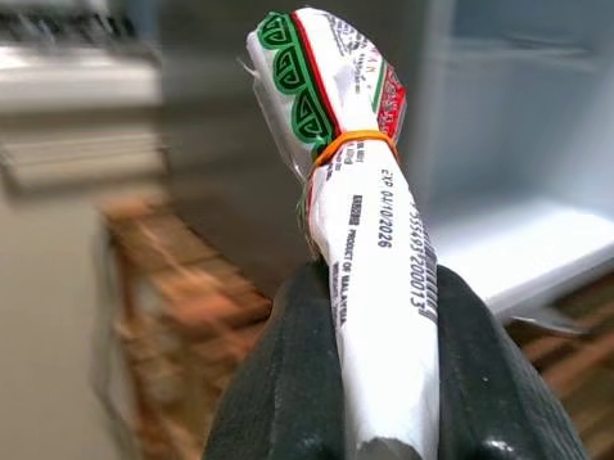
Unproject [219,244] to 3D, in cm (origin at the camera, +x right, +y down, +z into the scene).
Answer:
(-9.0, 1.5, 53.8)

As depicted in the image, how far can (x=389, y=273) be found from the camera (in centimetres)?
6.9

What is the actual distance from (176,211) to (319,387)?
60.5 centimetres

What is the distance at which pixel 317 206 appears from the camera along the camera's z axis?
0.089 meters

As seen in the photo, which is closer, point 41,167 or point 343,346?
point 343,346

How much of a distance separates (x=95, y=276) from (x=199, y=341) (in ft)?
1.070

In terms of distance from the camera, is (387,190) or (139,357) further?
(139,357)

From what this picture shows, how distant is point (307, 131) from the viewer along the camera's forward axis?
4.27 inches

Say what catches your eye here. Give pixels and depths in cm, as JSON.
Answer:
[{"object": "rolled white food packet", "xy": [359, 222], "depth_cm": 7.6}]

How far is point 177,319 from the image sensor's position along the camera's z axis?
17.59 inches

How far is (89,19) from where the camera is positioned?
809mm

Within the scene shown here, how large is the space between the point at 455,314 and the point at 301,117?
0.059m

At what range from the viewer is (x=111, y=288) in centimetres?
70.7

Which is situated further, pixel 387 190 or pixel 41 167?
pixel 41 167

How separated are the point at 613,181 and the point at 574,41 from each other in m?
0.155

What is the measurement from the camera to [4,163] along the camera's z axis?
0.589m

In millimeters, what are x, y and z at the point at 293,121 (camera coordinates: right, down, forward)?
(-3, -23, 111)

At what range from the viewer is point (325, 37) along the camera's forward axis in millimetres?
116
